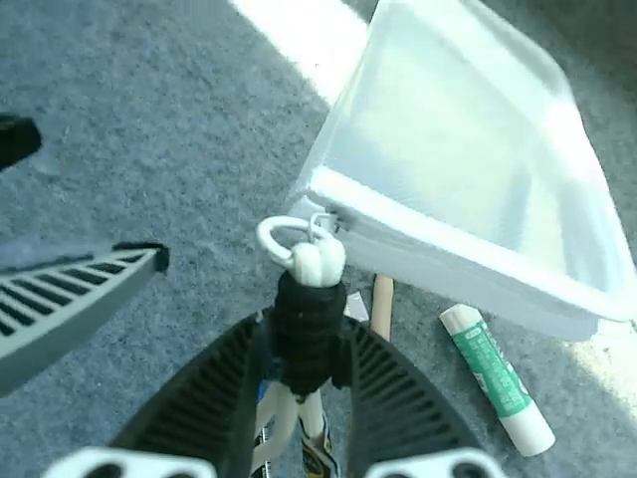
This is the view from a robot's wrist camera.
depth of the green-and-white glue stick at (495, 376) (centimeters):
22.8
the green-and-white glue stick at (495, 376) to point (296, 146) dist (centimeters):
16.7
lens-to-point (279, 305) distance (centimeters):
10.6
